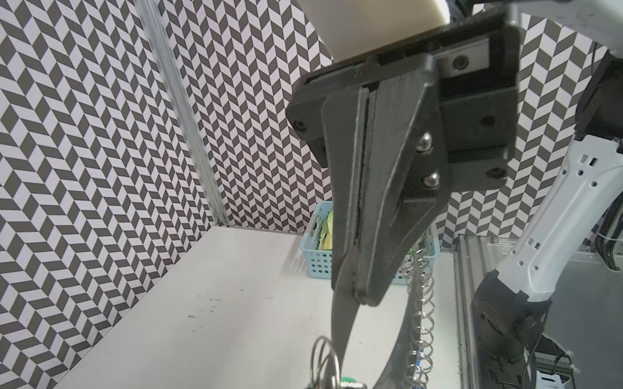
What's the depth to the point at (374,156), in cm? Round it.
11 cm

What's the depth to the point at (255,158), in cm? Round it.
76 cm

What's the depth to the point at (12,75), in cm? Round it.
45 cm

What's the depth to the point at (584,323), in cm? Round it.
47 cm

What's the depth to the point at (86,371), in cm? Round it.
50 cm

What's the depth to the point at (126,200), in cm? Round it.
62 cm

